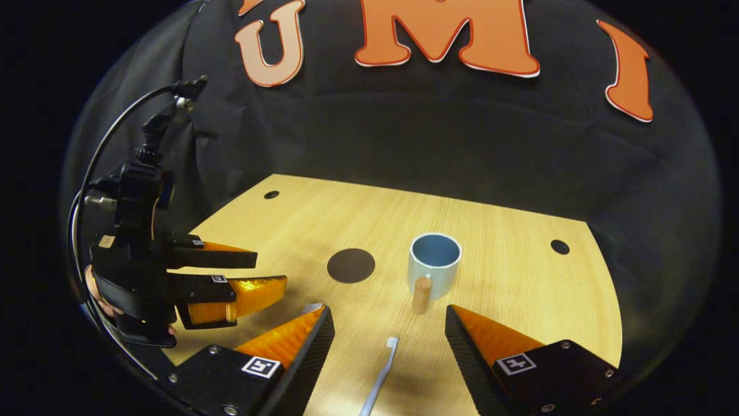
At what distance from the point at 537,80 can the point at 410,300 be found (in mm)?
511

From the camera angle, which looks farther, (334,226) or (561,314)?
(334,226)

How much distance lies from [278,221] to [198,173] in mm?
351

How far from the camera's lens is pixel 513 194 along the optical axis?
48.5cm

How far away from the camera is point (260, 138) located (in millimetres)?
583

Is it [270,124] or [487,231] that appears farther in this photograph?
[270,124]

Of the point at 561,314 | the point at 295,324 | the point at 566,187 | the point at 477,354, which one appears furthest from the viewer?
the point at 566,187

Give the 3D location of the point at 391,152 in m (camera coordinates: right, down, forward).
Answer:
(0.053, -0.158, 0.547)

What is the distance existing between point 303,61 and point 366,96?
8.14 inches

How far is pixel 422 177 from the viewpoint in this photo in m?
0.567

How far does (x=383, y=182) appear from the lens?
628 millimetres

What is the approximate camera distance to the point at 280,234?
48.0 cm

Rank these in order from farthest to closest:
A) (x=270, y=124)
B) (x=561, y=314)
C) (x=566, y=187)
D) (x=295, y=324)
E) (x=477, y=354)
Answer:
(x=270, y=124) > (x=566, y=187) > (x=561, y=314) > (x=295, y=324) > (x=477, y=354)

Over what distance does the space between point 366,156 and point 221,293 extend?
506 millimetres

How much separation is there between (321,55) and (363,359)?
2.152 feet

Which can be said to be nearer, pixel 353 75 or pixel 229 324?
pixel 229 324

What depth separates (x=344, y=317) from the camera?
0.930 feet

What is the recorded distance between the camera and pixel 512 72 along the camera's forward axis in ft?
0.924

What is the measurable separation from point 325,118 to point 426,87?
27.4 centimetres

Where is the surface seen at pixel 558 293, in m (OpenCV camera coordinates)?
(0.325, 0.166, 0.254)

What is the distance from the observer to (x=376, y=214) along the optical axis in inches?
20.38

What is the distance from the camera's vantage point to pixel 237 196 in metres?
0.663

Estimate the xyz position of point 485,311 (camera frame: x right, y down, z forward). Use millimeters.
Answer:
(165, 169, 258)
